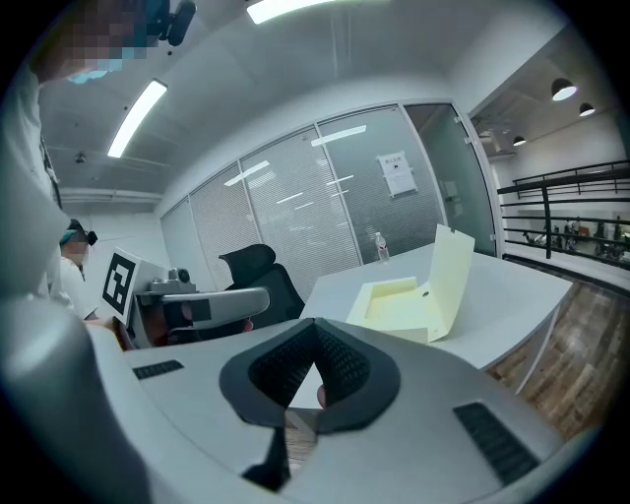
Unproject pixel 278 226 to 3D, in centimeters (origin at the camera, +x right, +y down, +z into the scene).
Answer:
(-43.1, -26.1, 172.4)

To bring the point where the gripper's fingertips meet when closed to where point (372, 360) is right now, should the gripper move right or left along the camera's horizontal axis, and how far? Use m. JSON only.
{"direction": "right", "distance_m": 0.033}

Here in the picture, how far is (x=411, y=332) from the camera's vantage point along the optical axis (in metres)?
0.31

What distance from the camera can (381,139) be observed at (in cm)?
138.8

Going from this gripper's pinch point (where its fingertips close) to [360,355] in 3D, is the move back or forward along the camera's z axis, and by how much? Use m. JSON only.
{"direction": "back", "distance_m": 0.046}

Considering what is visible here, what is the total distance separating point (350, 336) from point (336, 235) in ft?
5.15

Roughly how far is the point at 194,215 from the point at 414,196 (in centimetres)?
301.1

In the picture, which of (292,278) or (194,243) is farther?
(194,243)

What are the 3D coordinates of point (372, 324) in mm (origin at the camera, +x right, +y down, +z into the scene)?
(168, 219, 391)

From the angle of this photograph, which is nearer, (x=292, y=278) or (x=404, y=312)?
(x=404, y=312)

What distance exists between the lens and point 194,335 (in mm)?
108

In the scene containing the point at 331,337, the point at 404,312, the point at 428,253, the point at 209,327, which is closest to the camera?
the point at 331,337

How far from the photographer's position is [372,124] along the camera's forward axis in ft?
4.52

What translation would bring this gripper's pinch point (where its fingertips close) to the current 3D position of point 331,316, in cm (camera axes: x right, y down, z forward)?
(7.7, 23.3, 49.3)

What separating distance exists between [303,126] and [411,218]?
1639mm

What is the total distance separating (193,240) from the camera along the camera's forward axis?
6.551 feet

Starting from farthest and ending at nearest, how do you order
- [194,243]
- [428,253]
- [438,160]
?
[194,243]
[438,160]
[428,253]

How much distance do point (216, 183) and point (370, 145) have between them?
2.07 metres

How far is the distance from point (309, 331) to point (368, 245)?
1.61 meters

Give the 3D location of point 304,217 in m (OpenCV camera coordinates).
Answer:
(-0.113, -0.359, 1.657)

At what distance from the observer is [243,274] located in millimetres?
614

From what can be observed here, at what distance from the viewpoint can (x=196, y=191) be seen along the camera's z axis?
1874 mm

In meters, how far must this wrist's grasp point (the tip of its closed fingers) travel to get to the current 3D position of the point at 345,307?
0.59

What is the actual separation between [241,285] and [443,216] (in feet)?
6.62

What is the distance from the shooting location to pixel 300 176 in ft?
5.26

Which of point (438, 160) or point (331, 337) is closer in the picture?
point (331, 337)

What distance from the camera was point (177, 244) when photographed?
6.827ft
